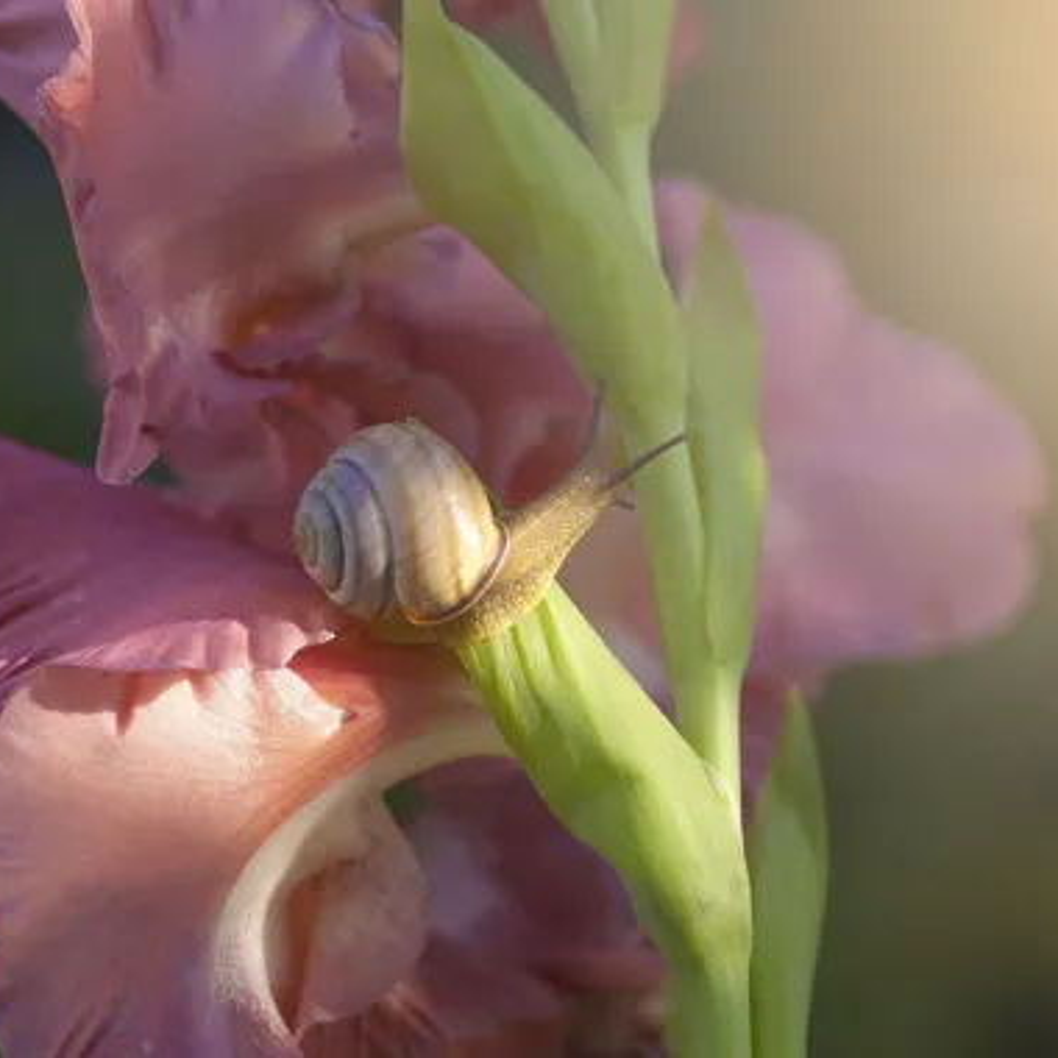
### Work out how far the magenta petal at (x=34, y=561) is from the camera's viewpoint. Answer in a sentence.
The photo places the magenta petal at (x=34, y=561) at a depth of 25 centimetres.

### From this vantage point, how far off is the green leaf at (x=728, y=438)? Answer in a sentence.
The distance from the camera to the green leaf at (x=728, y=438) is 27 centimetres.

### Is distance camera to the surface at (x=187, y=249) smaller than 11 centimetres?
No

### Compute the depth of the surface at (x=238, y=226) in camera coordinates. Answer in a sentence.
As far as I can tell, the surface at (x=238, y=226) is 26 centimetres from the camera.

